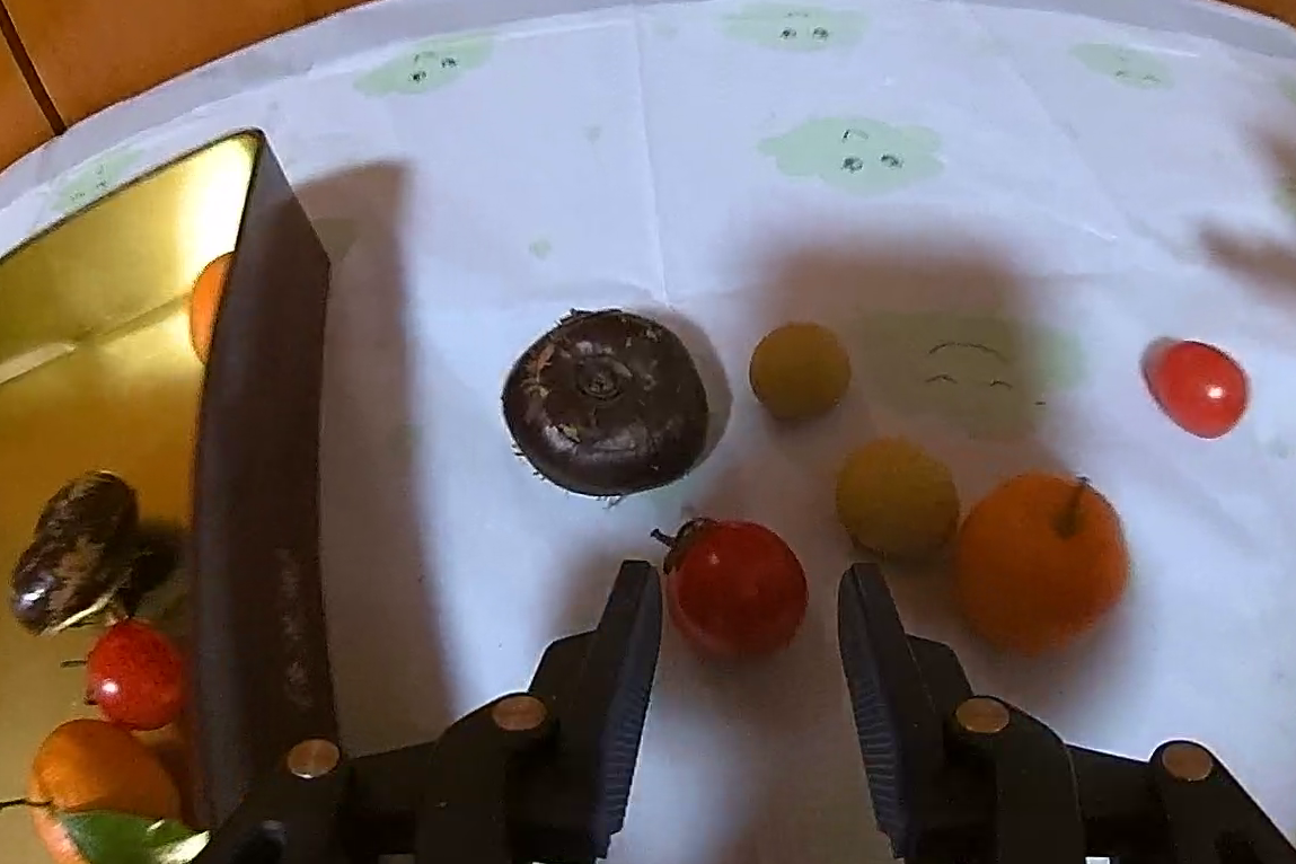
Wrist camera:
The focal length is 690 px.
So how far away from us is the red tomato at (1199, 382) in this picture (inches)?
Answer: Approximately 6.6 in
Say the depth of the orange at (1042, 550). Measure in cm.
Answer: Approximately 12.5 cm
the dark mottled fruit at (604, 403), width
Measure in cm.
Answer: Approximately 4.5 cm
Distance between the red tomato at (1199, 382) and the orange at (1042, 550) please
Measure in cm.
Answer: Approximately 9.1 cm
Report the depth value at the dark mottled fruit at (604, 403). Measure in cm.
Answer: Approximately 14.8 cm
